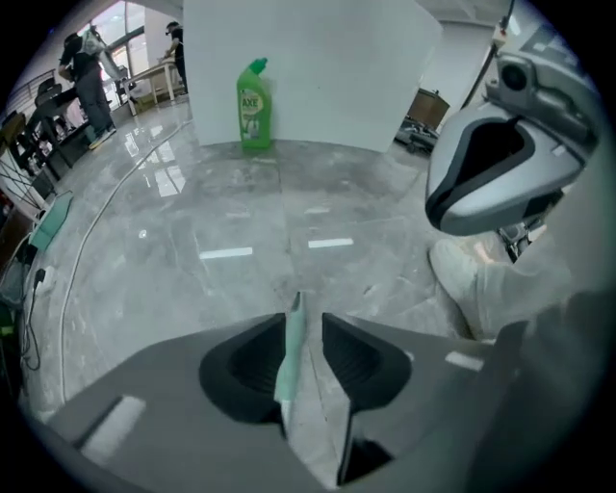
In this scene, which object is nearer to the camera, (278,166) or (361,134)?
(278,166)

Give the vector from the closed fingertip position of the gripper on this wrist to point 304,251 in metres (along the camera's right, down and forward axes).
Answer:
(-0.010, -0.047, 0.100)

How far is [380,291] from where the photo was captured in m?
0.196

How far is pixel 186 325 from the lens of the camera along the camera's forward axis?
13.1 cm

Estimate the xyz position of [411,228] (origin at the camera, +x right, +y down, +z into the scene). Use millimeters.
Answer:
(236, -42, 282)

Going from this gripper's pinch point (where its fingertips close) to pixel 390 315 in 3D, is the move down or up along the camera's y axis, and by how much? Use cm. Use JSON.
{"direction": "down", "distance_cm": 4.4}

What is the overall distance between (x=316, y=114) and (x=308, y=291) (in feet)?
1.569

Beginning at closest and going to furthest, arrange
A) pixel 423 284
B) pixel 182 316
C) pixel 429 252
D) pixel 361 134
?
pixel 182 316
pixel 423 284
pixel 429 252
pixel 361 134

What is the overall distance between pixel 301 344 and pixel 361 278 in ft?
0.394

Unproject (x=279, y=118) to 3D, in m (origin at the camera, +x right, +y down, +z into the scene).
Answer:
(-0.075, -0.371, 0.335)

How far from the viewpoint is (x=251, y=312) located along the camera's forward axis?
0.156m

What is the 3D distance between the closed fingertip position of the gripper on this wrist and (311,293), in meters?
0.071

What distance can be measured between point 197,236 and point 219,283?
0.290ft

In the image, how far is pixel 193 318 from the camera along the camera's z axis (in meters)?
0.138

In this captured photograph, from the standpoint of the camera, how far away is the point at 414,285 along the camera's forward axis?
0.210 m

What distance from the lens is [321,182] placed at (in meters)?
0.305

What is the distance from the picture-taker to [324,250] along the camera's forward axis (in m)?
0.216

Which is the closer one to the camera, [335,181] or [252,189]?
[252,189]

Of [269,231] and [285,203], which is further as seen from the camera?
[285,203]

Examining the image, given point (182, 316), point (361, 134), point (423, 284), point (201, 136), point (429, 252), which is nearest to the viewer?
point (182, 316)

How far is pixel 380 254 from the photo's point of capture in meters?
0.230

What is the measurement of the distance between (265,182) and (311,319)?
26.2 cm

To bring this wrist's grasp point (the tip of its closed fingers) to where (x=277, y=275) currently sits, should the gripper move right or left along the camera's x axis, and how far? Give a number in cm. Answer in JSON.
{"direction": "left", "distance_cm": 4.4}

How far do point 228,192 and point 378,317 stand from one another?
1.073 feet

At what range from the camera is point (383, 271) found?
21.5 cm

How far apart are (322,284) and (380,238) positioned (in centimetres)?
14.5

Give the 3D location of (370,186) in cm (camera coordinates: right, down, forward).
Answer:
(16.3, -15.5, 33.5)
